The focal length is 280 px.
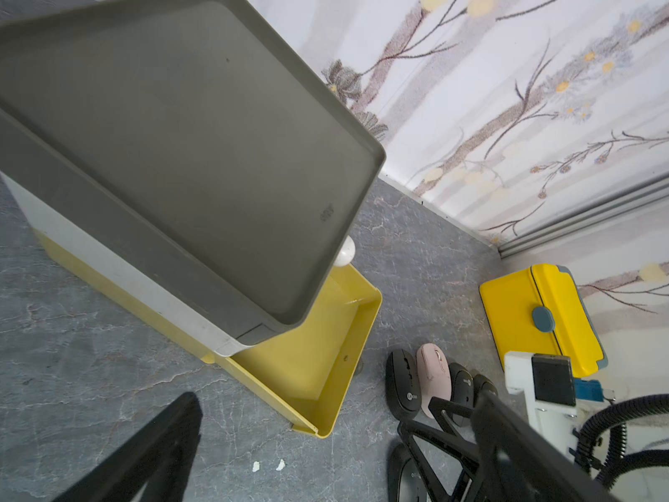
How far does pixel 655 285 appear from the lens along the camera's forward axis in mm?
603

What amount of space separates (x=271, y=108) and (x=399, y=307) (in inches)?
15.87

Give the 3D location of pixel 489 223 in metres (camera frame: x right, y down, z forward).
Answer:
(0.456, -0.077, 0.827)

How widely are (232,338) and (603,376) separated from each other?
2.713 feet

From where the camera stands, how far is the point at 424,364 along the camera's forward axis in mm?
479

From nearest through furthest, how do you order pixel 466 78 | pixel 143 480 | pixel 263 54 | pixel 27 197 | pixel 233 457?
pixel 143 480
pixel 27 197
pixel 263 54
pixel 233 457
pixel 466 78

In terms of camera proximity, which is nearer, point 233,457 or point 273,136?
point 273,136

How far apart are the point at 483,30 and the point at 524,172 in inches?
13.87

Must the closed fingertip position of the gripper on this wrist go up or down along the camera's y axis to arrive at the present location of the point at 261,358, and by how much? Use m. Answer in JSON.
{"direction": "down", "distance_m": 0.074}

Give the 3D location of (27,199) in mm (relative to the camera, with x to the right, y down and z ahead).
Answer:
(-195, -31, 177)

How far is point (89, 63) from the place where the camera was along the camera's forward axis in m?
0.15

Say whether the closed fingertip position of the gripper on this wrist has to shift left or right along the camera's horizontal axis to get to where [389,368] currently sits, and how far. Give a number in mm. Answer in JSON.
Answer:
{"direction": "right", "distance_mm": 87}

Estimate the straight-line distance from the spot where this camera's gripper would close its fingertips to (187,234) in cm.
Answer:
11.3

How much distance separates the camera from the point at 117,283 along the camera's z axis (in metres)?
0.23

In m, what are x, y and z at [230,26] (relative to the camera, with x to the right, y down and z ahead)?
(-0.085, -0.172, 0.226)

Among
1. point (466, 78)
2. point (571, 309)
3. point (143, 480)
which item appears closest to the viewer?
point (143, 480)

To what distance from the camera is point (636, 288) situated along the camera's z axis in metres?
0.63

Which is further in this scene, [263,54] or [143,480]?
[263,54]

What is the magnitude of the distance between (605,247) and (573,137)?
29.9 cm

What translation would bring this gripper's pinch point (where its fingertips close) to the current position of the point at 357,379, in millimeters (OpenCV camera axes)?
(35, 129, 324)

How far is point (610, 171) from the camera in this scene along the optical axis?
648 mm

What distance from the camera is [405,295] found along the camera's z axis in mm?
544

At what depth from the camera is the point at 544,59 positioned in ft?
1.54

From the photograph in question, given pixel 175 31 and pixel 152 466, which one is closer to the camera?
pixel 152 466

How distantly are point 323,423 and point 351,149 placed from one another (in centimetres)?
28.7

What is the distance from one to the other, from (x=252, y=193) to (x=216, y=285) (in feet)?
0.20

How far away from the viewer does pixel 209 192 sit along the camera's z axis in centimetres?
16.7
